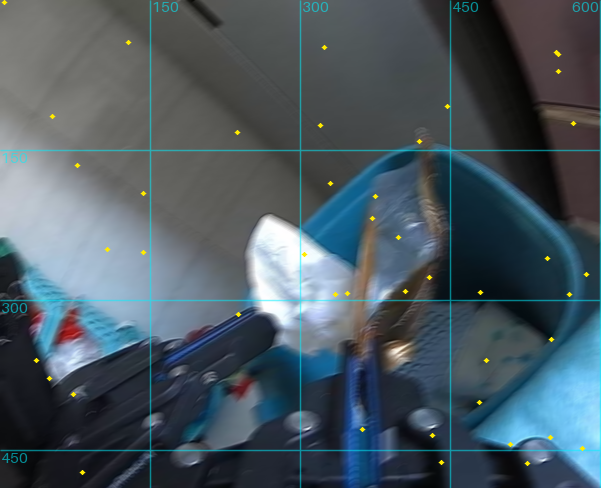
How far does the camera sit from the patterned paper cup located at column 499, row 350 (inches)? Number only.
9.6
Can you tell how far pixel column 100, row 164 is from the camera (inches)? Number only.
41.2
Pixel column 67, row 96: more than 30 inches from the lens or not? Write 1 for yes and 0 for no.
1
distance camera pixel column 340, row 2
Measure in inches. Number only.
17.0
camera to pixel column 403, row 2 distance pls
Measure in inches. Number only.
14.4
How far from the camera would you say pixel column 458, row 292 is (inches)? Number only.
12.3
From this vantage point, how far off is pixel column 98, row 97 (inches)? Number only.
38.5
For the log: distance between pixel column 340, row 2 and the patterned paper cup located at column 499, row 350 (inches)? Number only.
19.1
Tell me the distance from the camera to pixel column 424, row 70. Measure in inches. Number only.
18.1
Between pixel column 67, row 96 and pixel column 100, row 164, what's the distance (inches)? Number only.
10.5
